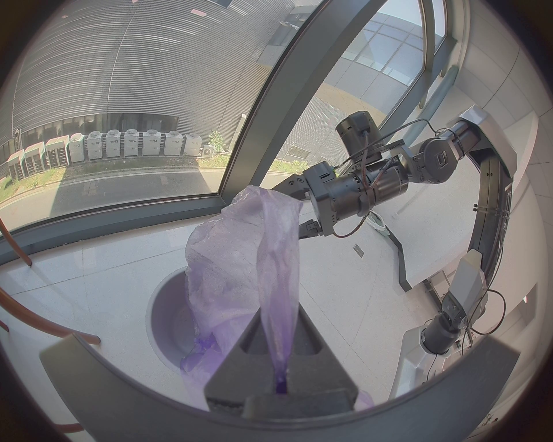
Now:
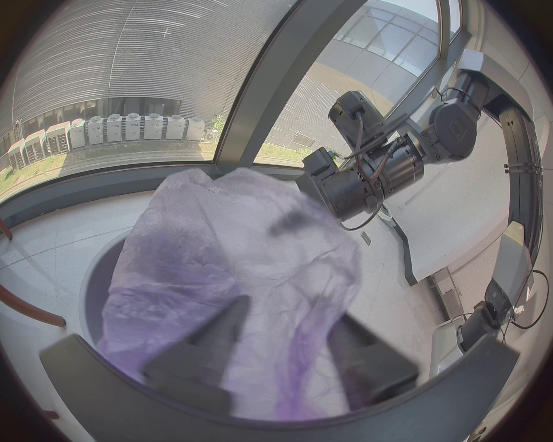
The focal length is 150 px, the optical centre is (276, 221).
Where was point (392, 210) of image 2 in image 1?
[385, 220]
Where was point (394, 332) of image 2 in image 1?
[388, 336]
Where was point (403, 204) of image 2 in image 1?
[396, 213]
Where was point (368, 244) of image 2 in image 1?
[361, 255]
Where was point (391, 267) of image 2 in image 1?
[385, 275]
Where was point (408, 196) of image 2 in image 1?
[400, 205]
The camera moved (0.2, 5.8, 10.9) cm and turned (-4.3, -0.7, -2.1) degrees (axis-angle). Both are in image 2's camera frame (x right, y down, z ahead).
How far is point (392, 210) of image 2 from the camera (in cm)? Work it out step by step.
Same point in image 1: (385, 220)
Lens distortion: too large to triangulate
Depth ~ 211.5 cm
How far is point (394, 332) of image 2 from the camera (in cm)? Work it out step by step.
Same point in image 1: (388, 336)
Lens distortion: too large to triangulate
Depth ~ 63.8 cm
